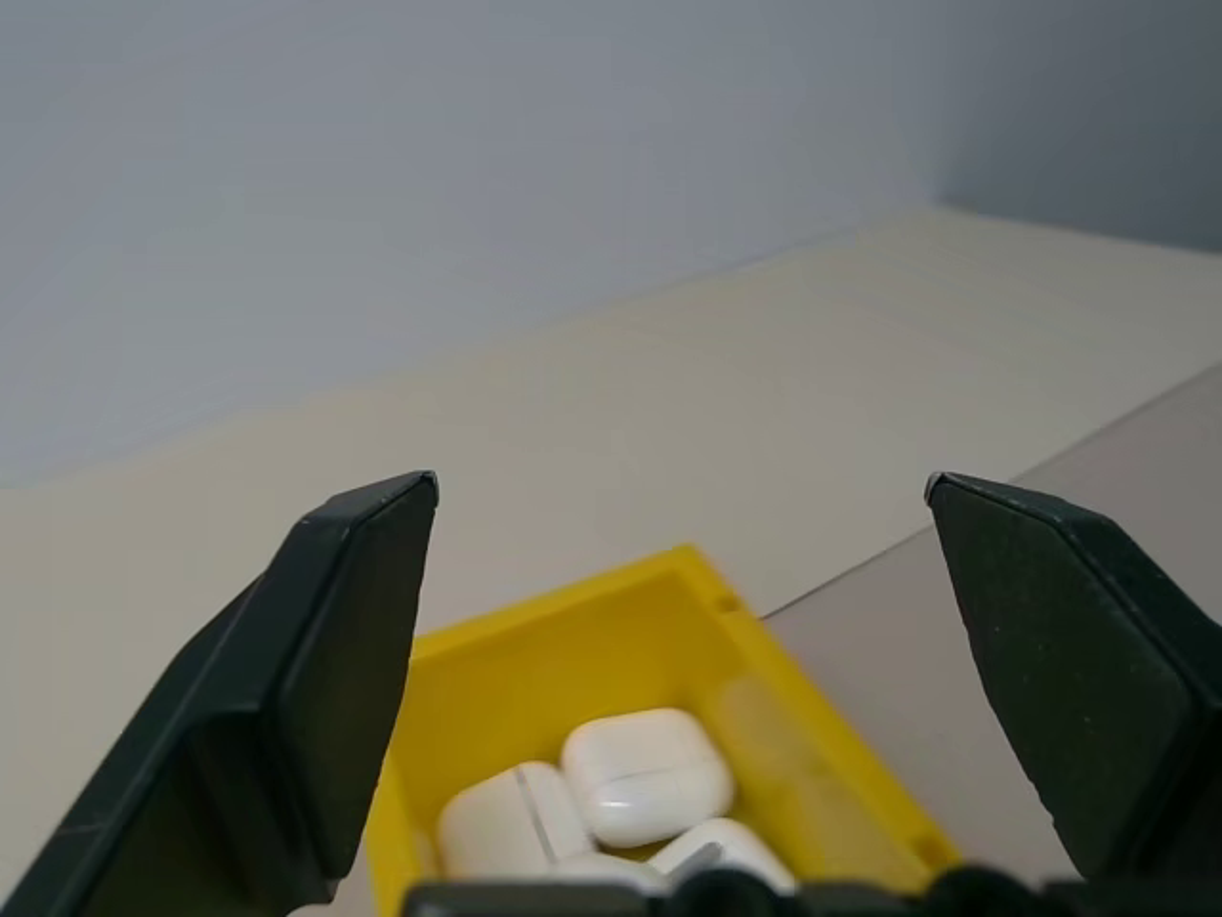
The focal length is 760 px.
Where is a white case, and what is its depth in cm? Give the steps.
Pixel: (646, 774)
Opposite edges: (578, 801), (712, 744)
Size in the image = √((712 - 578)² + (801 - 744)²) = 146 px
True size ≈ 4.7 cm
Depth = focal length × true size / size in the image = 760 × 4.7 / 146 = 24.5 cm
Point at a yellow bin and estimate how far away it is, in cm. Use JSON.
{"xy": [655, 631], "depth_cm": 25.2}
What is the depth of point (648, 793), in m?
0.235
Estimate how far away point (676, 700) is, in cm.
26.6
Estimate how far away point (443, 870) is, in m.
0.221
